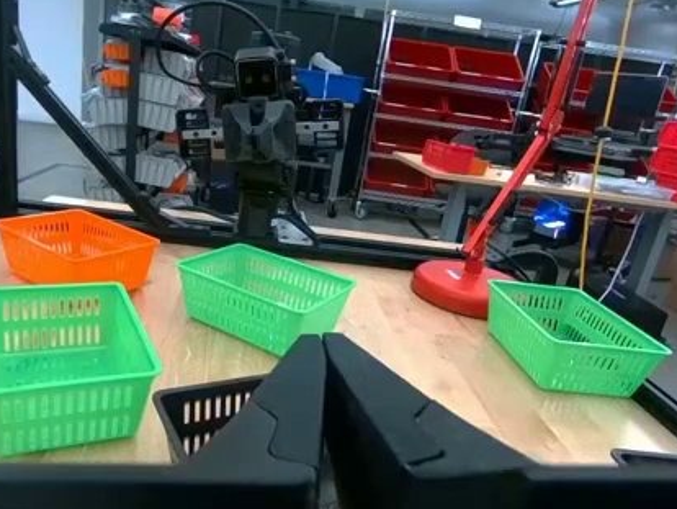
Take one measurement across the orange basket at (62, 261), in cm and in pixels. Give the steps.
Real size ≈ 15.9 cm
Edges: (2, 243), (153, 252)
Size in the image = √((153 - 2)² + (252 - 243)²) = 151 px
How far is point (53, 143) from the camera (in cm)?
452.2
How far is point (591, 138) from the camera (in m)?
3.03
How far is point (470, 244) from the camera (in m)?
0.66
